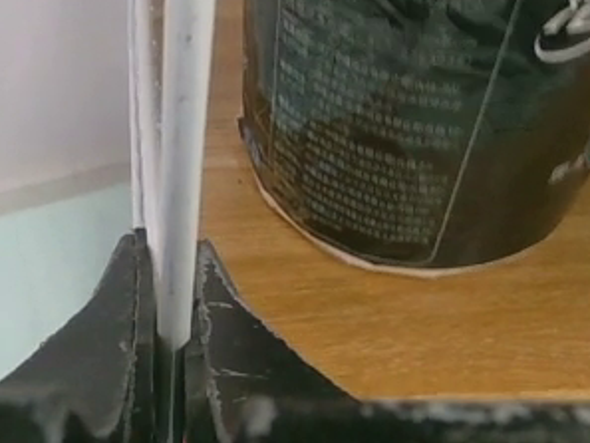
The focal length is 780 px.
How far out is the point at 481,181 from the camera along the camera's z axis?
19.4cm

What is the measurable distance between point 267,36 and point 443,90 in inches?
1.78

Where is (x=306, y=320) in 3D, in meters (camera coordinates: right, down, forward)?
(0.003, 0.026, 0.209)

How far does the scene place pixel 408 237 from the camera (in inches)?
8.26

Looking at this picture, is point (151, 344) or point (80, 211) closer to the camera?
point (151, 344)

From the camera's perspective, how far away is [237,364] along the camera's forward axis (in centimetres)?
8.9

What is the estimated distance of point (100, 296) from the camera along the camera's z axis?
111 millimetres

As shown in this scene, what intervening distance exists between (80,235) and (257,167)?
1.033ft

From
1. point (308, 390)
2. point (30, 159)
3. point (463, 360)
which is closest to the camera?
point (308, 390)

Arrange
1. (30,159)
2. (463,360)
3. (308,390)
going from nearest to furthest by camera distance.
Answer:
(308,390) → (463,360) → (30,159)

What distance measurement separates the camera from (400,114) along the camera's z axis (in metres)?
0.18

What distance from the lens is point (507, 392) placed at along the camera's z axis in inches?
8.10

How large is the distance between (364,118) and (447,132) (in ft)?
0.06

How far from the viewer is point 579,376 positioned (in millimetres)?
211

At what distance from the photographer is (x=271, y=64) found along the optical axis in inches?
7.58

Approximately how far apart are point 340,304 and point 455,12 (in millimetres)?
87

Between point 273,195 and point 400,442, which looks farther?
point 273,195

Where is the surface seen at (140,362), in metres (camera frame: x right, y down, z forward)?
(-0.018, 0.016, 0.089)

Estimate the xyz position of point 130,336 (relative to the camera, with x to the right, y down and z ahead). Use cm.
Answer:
(-2.1, 1.4, 9.6)

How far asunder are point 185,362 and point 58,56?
42.0 cm

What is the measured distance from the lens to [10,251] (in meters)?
0.50

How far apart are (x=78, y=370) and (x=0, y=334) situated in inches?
15.92

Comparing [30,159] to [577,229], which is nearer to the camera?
[577,229]
